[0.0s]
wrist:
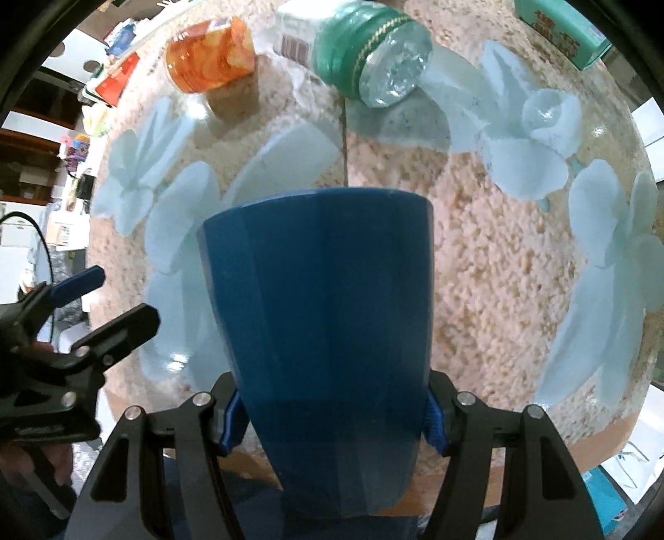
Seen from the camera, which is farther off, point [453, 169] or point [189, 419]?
point [453, 169]
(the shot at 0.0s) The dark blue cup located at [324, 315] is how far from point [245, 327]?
2.2 centimetres
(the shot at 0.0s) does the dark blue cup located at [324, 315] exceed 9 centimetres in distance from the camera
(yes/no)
no
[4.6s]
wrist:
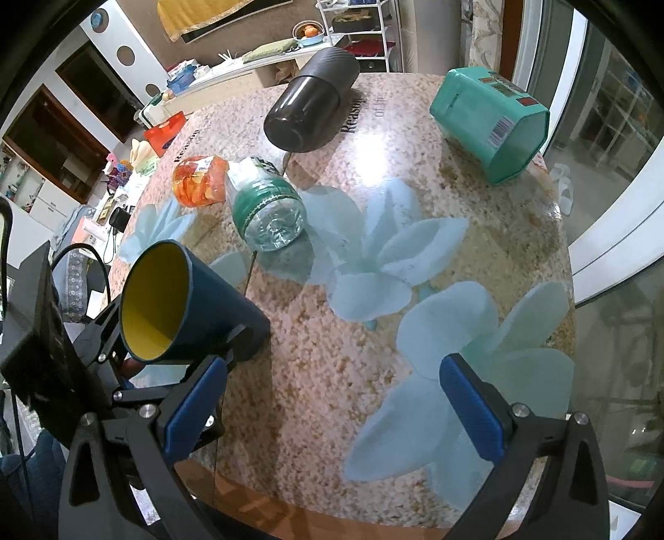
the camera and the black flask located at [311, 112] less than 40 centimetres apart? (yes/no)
yes
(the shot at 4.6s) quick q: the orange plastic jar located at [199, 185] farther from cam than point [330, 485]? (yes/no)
yes
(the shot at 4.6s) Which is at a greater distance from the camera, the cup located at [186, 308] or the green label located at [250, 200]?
the green label
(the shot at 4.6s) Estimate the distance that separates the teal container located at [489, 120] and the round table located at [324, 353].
24.6 centimetres
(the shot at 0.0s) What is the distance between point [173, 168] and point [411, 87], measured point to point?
18.6 centimetres
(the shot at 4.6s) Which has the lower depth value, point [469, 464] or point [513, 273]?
point [469, 464]
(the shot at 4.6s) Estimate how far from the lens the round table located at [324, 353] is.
20.5 centimetres
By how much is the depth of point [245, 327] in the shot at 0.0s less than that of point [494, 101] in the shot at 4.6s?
7.9 centimetres
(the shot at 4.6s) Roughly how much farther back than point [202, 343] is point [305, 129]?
10.6 centimetres
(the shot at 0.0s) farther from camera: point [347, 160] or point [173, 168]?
point [173, 168]
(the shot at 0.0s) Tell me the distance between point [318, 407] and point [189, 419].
4.4 centimetres
